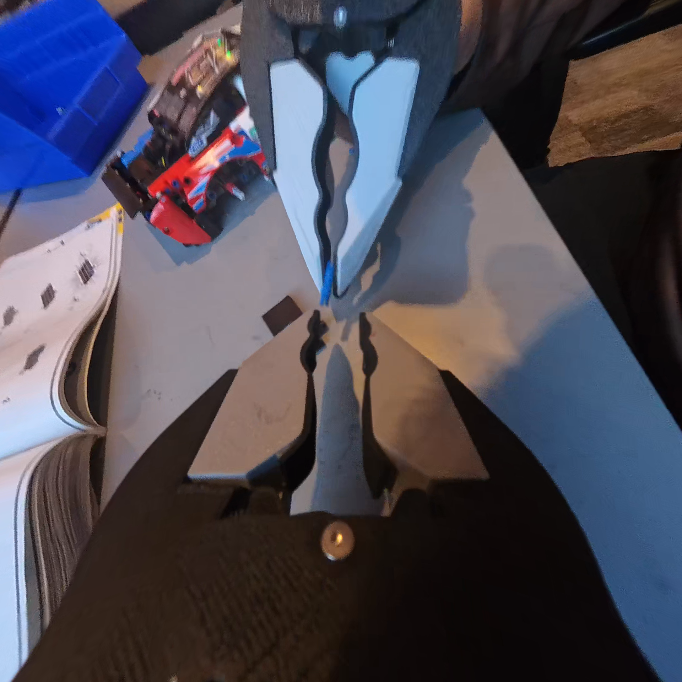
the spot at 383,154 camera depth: 12.6 cm.
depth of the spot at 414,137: 12.2 cm.
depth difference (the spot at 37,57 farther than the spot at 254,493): 37.0 cm.
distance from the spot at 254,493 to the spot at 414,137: 14.2 cm.
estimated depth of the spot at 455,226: 18.2 cm.
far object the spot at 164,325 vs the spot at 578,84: The spot at 578,84.
